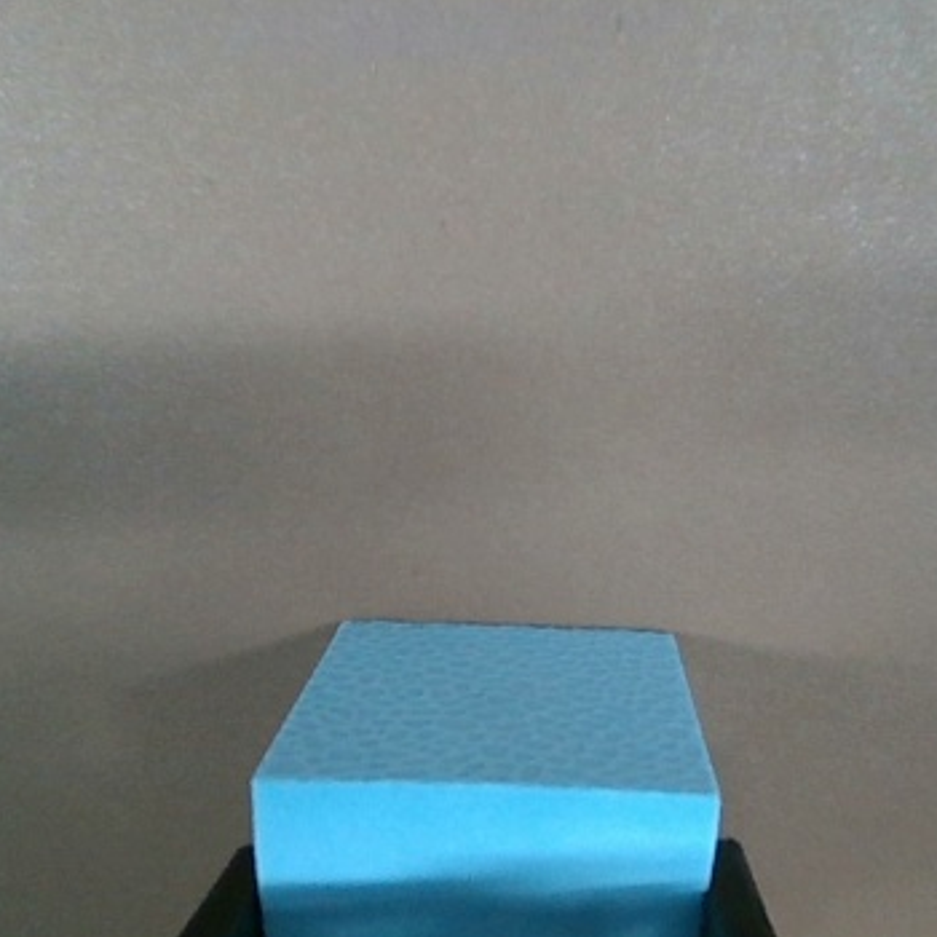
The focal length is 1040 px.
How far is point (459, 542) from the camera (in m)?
0.184
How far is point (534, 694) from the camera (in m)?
0.155
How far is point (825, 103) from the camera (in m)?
0.168
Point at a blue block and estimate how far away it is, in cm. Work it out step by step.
Pixel: (488, 799)
Edge pixels: (261, 884), (705, 884)
Size in the image = 705 - 261 = 444 px
Real size ≈ 5.7 cm
Depth = focal length · real size / size in the image = 1040 · 5.7 / 444 = 13.4 cm
